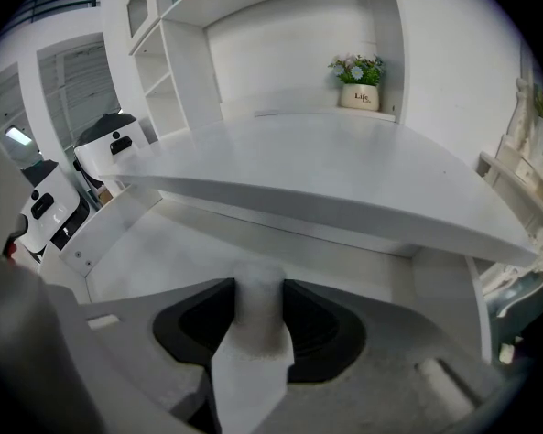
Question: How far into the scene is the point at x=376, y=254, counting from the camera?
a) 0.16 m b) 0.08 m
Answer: a

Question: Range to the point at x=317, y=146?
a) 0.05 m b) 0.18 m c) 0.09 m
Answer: c

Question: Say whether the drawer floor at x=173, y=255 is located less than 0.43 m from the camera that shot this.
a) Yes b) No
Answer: a

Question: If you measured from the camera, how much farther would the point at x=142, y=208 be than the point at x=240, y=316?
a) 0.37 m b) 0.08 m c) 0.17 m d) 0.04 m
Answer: c

